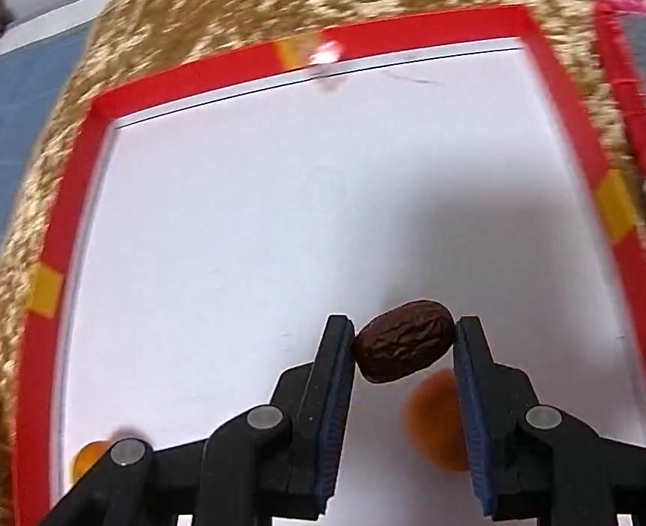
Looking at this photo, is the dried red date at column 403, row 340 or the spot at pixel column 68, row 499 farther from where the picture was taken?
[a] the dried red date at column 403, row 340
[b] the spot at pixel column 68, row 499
a
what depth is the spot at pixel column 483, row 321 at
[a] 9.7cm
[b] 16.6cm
b
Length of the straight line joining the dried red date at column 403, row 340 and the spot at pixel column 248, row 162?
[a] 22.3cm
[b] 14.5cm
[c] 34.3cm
b
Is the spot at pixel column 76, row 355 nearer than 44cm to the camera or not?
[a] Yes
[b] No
a
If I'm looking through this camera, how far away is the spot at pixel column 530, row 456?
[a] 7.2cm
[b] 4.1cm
a
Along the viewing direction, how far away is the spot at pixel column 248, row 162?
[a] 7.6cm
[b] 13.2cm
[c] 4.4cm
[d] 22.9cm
d
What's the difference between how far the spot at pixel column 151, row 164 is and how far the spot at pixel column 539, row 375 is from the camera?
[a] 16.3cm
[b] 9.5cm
b
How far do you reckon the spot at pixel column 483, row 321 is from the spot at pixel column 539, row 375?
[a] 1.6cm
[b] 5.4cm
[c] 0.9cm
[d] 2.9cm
d
